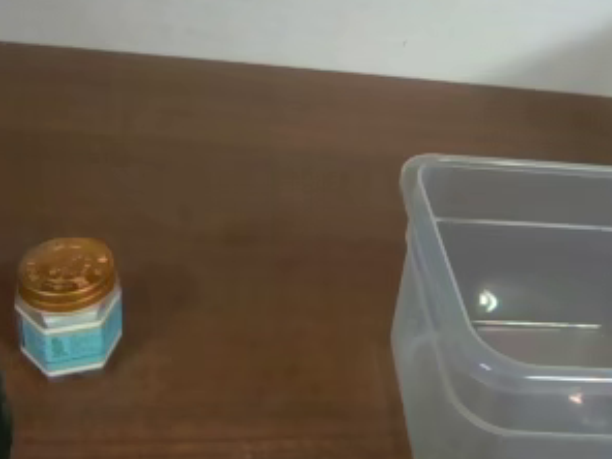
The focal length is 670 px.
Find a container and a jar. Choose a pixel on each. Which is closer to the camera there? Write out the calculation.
Container: pixel (582, 263), depth ≈ 34.9 cm
Jar: pixel (69, 292), depth ≈ 27.5 cm
Compare the depths: 27.5 < 34.9
Closer: jar
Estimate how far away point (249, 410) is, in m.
0.295
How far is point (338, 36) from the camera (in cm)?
62.5
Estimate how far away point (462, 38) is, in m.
0.636
